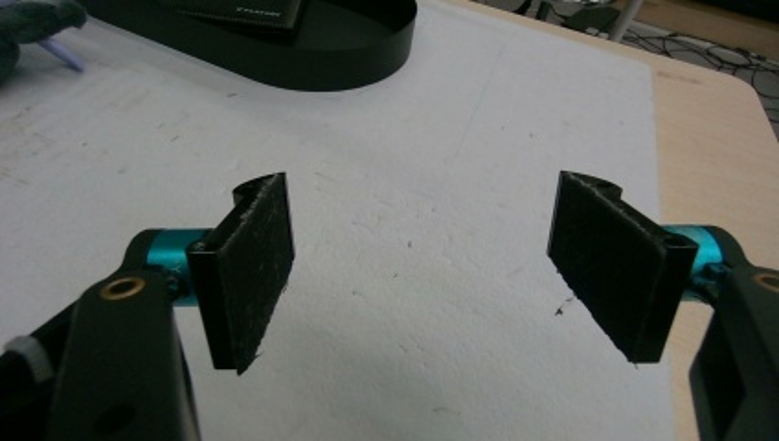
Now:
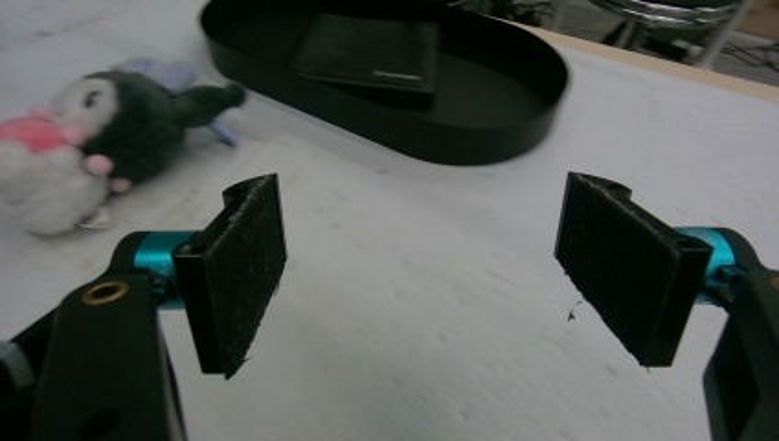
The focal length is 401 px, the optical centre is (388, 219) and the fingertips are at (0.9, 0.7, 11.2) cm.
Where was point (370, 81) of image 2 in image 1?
[231, 16]
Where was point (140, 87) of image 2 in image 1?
out of view
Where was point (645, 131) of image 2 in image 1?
[489, 66]
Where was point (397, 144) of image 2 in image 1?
[253, 72]
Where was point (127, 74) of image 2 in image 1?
out of view
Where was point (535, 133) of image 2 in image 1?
[389, 63]
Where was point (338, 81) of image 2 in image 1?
[200, 15]
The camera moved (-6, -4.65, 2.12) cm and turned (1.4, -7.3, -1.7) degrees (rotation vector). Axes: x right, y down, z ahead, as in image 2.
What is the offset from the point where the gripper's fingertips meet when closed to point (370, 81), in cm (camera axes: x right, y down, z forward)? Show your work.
Same point in image 1: (231, 16)
Lens distortion: small
Without the rotation = (231, 16) rotated by (-1.4, 7.3, 1.7) degrees = (294, 32)
Disparity in x = 294 - 370 = -76 px
Pixels from centre = 294 - 388 = -94 px
Depth = (focal length * move right - pixels from centre * move ahead) / disparity = (401 * (-6) - (-94) * 2.12) / (-76) = (-2406 - (-199.28)) / (-76) = -2206.72 / (-76) = 29.0 cm
Right of the camera = (x - centre x) * depth / focal length = (370 - 388) * 29.0 / 401 = -1.3 cm
Down from the camera = (y - centre y) * depth / focal length = (81 - 219) * 29.0 / 401 = -10.0 cm
From the fingertips = (right, down, depth) - fingertips = (-1.3, -10.0, 29.0) - (0.9, 0.7, 11.2) = (-2.2, -10.7, 17.8) cm
If I closed now, would that point be between the fingertips? no
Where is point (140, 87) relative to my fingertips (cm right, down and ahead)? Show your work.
Same point in image 1: out of view, so can't triangulate
Depth by eye ≈ 20.7 cm
Right of the camera ≈ -13.0 cm
Down from the camera ≈ -6.9 cm
From the fingertips = (right, down, depth) - fingertips = (-13.0, -6.9, 20.7) - (0.9, 0.7, 11.2) = (-13.9, -7.6, 9.5) cm
If I closed now, would that point be between the fingertips? no
